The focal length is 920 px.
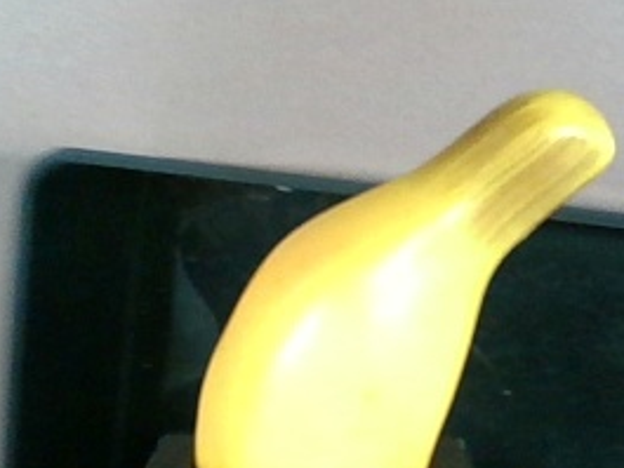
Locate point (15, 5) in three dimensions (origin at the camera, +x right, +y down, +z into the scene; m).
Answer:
(-0.112, -0.087, 0.346)

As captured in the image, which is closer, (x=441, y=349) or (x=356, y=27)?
(x=441, y=349)

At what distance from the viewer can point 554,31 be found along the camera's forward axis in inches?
13.16

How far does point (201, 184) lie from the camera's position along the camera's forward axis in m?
0.349

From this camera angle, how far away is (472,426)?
14.11 inches

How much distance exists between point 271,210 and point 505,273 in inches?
3.63

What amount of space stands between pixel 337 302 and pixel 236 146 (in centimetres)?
21.3

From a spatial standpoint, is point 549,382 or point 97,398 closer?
point 97,398

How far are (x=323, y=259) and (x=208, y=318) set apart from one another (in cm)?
21.7

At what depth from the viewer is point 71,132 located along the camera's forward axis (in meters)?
0.353

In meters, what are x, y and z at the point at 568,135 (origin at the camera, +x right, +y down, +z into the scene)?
(0.042, -0.016, 0.146)

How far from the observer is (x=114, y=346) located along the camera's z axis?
1.127 feet

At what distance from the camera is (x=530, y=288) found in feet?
1.142

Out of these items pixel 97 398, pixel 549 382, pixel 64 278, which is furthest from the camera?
pixel 549 382

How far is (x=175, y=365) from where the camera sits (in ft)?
1.186

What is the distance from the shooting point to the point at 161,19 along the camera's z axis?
1.127 feet

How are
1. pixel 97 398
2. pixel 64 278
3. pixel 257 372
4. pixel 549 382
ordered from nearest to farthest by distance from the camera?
pixel 257 372 < pixel 64 278 < pixel 97 398 < pixel 549 382

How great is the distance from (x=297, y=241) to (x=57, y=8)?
230mm

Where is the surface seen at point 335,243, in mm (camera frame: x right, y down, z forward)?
(4, 1, 148)

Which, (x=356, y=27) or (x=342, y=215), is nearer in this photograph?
(x=342, y=215)

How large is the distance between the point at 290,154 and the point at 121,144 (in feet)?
0.213

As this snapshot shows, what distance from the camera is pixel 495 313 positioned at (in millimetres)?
351

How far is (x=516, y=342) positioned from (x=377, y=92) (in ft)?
0.361
